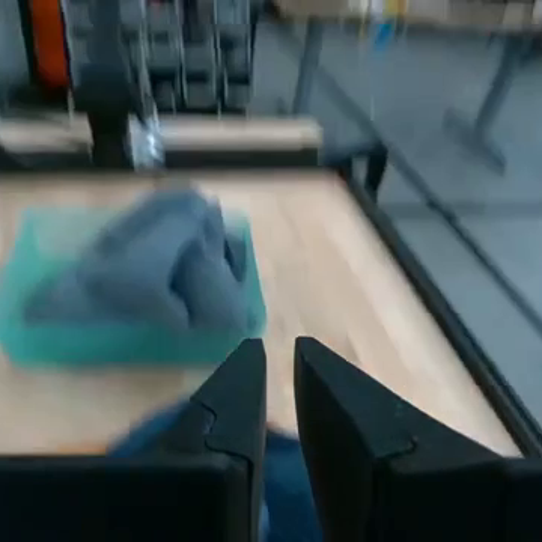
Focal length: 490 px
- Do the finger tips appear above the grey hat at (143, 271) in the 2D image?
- No.
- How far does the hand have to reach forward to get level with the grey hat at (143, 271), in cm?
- About 30.4 cm along the axis.
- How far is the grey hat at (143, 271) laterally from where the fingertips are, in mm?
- Around 83 mm to the left.
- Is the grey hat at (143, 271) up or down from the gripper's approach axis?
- Shift down.
